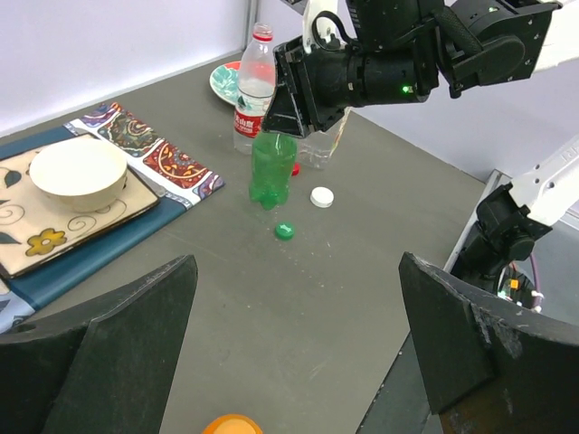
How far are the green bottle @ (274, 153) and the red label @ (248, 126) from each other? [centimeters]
18.0 centimeters
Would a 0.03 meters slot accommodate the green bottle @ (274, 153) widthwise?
no
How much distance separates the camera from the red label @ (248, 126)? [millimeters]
617 millimeters
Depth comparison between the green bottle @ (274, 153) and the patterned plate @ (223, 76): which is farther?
the patterned plate
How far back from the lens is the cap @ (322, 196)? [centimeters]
62.2 centimeters
